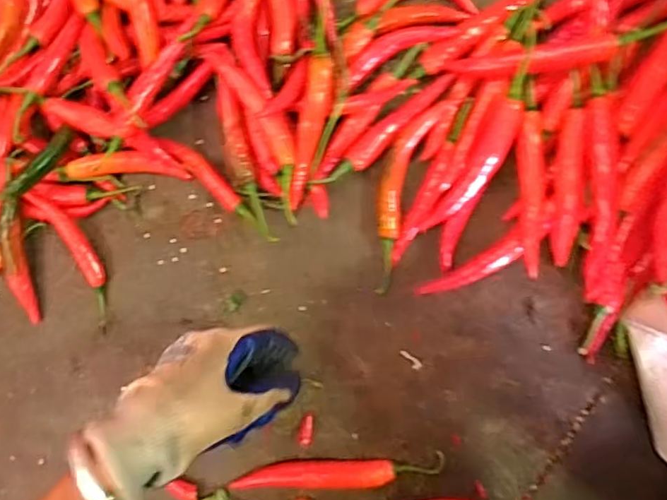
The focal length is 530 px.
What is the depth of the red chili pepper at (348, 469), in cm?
47.2
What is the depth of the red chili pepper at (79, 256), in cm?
51.9
